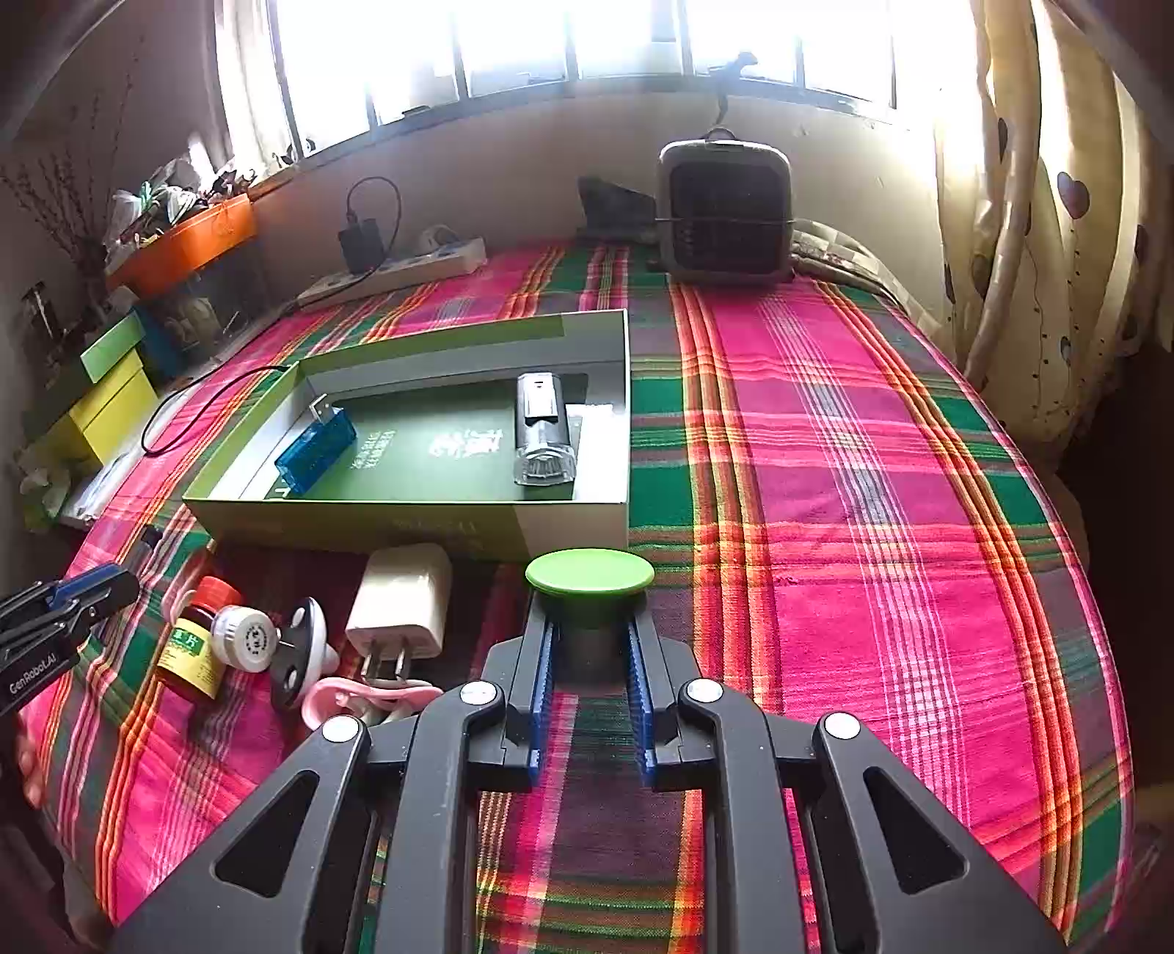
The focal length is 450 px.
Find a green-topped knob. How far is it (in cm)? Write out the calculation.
Pixel: (564, 571)
Edges: (526, 572), (653, 572)
Size in the image = 653 - 526 = 127 px
Actual size ≈ 3.2 cm
Depth = focal length * actual size / size in the image = 450 * 3.2 / 127 = 11.3 cm
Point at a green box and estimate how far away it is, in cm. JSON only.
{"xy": [430, 398], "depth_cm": 26.8}
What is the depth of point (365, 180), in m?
0.464
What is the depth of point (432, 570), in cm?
15.6
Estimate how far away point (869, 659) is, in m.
0.129
